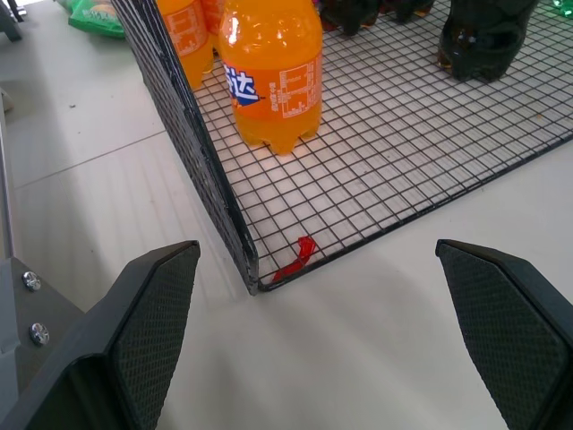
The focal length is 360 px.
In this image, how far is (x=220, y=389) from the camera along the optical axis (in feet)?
0.508

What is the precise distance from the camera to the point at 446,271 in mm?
99

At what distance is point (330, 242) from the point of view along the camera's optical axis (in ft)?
0.659

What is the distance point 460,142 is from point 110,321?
0.806 feet

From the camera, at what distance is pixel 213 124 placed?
27.6cm

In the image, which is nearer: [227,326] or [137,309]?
[137,309]

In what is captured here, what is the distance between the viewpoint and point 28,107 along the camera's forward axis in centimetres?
30.9

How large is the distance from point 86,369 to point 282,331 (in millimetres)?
121

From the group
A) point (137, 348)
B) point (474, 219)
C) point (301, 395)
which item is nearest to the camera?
point (137, 348)

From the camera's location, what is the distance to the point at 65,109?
0.304m

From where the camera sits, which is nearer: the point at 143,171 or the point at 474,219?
the point at 474,219

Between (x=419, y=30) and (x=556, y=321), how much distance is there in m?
0.363

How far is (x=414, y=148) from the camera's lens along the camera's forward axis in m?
0.243

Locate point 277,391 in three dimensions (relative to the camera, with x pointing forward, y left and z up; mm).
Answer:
(152, 3, -75)

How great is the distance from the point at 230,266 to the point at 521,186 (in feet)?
0.596

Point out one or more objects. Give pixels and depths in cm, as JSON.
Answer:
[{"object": "small red scrap", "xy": [306, 248], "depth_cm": 19.9}, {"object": "orange soda bottle", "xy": [273, 72], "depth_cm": 19.6}]

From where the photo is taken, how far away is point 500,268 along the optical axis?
0.246ft

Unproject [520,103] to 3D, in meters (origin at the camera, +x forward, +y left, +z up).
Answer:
(0.265, -0.179, 0.086)
